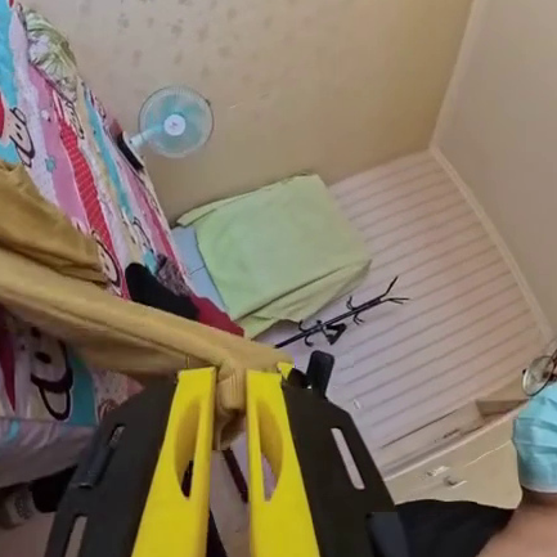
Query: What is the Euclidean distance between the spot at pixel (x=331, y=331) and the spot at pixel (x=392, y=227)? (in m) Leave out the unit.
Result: 1.13
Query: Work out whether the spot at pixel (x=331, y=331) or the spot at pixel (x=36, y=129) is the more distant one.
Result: spot at pixel (x=331, y=331)
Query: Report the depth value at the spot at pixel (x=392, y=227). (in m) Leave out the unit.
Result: 3.19
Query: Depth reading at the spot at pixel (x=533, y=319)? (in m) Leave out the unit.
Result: 2.91
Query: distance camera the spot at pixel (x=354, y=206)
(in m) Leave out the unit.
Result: 3.25
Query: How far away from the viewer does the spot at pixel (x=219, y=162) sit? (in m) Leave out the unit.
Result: 2.57
